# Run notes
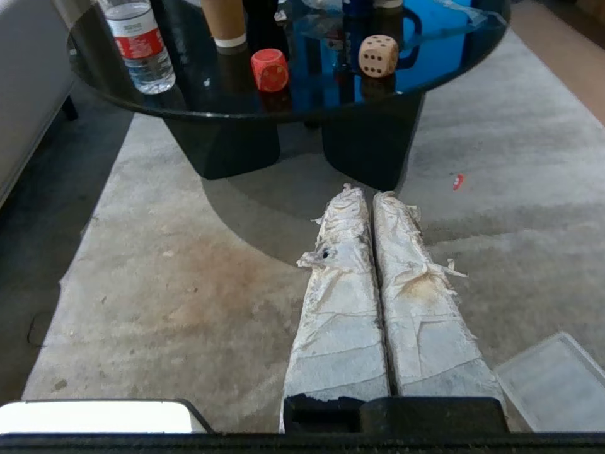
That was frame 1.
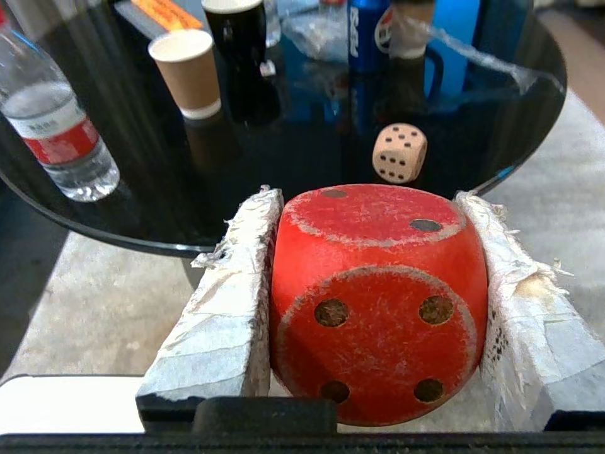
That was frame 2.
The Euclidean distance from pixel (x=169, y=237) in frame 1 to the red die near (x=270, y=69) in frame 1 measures 59.6 cm.
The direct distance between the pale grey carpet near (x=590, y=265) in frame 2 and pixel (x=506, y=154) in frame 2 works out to 55.2 cm.
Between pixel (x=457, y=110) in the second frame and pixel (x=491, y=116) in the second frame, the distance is 4.6 cm.
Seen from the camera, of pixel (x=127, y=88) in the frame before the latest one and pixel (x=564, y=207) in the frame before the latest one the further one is pixel (x=564, y=207) in the frame before the latest one.
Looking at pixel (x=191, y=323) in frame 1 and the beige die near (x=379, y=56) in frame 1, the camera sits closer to the beige die near (x=379, y=56) in frame 1.
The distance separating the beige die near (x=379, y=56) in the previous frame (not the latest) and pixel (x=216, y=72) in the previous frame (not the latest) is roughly 28.4 cm.
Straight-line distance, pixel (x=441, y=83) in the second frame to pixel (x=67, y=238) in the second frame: 97.6 cm.
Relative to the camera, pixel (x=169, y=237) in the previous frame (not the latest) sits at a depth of 106.9 cm.
